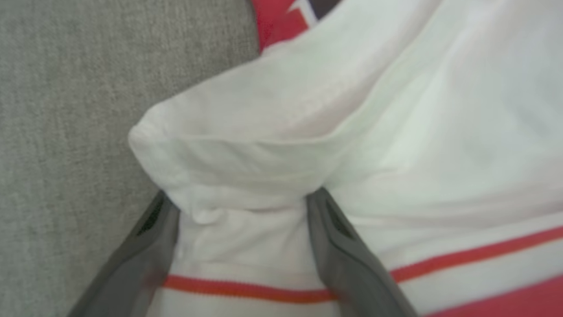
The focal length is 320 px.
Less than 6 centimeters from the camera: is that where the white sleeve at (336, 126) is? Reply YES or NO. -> NO.
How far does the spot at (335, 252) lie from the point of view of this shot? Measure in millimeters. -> About 83 millimeters.
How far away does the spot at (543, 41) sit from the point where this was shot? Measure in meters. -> About 0.095 meters.
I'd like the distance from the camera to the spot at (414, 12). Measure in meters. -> About 0.089 meters.
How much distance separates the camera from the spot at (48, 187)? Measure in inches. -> About 3.5 inches.
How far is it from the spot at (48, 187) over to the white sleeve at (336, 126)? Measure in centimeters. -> About 8.7 centimeters.
